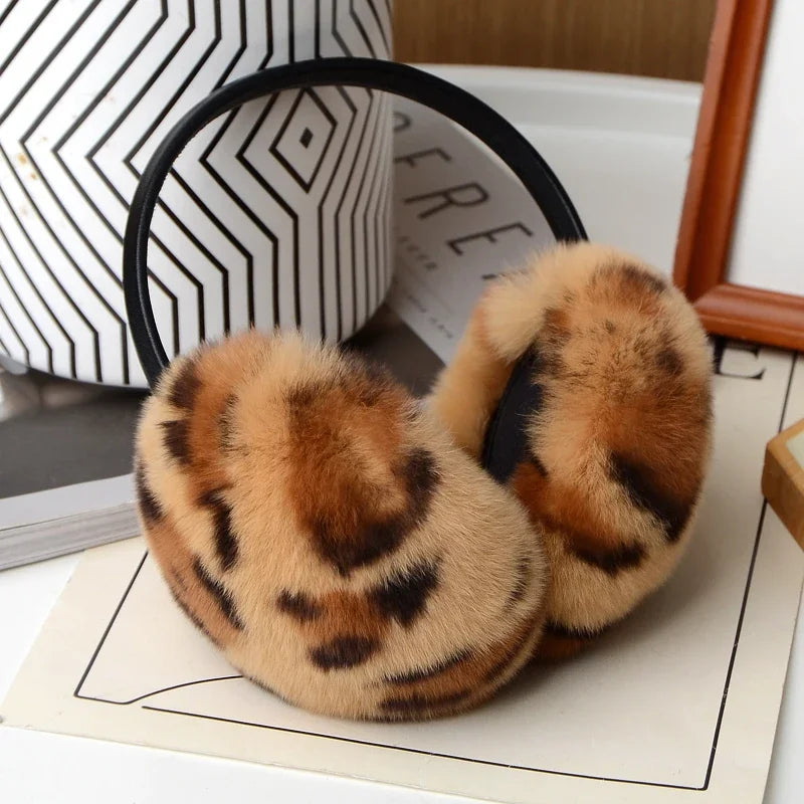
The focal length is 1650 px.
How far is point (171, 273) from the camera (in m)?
0.483
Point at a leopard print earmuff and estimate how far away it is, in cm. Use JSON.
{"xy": [410, 485], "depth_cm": 37.1}
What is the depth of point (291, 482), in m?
0.365
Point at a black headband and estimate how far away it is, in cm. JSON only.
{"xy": [368, 78], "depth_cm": 46.8}
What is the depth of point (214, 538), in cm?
38.0
